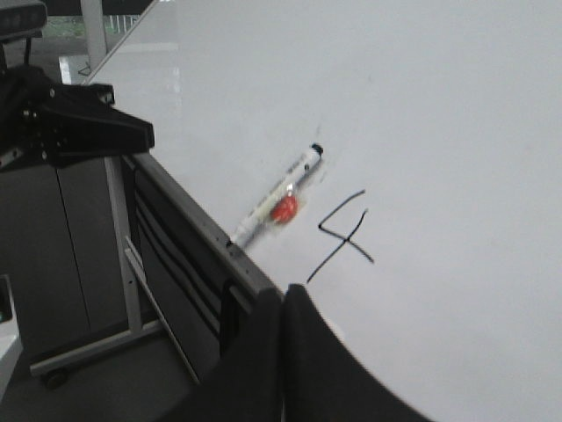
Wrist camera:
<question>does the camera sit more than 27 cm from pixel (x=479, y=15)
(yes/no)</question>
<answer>Yes.</answer>
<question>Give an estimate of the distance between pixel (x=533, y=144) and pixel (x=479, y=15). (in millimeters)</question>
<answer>The direct distance between pixel (x=533, y=144) and pixel (x=479, y=15) works out to 146 mm.</answer>
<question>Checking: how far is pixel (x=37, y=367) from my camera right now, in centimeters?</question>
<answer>Pixel (x=37, y=367) sits 125.8 cm from the camera.</answer>
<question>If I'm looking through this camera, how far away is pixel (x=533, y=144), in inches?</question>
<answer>Seen from the camera, pixel (x=533, y=144) lies at a depth of 12.0 in.</answer>
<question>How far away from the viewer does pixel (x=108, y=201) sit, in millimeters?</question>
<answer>The estimated depth of pixel (x=108, y=201) from the camera is 1096 mm.</answer>
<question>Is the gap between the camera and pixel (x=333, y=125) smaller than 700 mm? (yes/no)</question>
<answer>Yes.</answer>
